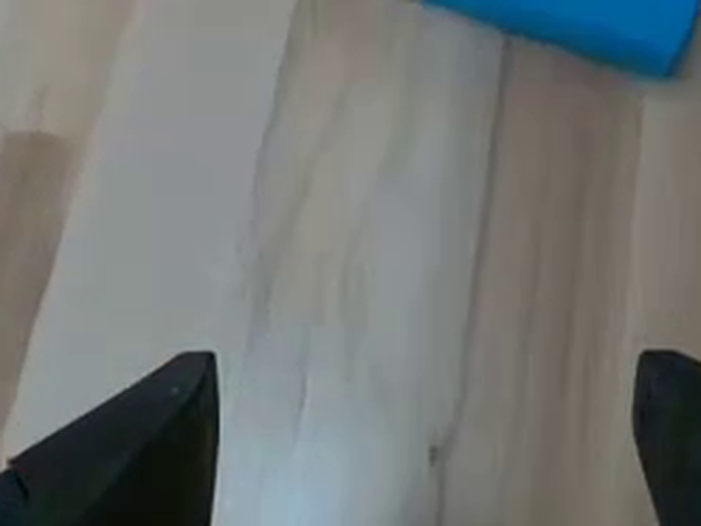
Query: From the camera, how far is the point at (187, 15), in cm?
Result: I'd say 23.2 cm.
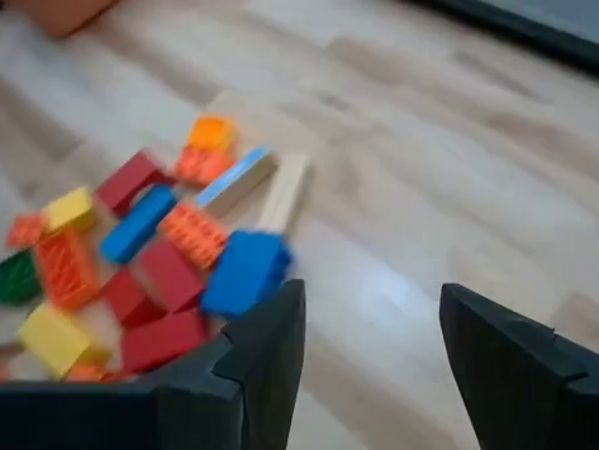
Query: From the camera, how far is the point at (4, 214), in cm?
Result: I'd say 43.0 cm.
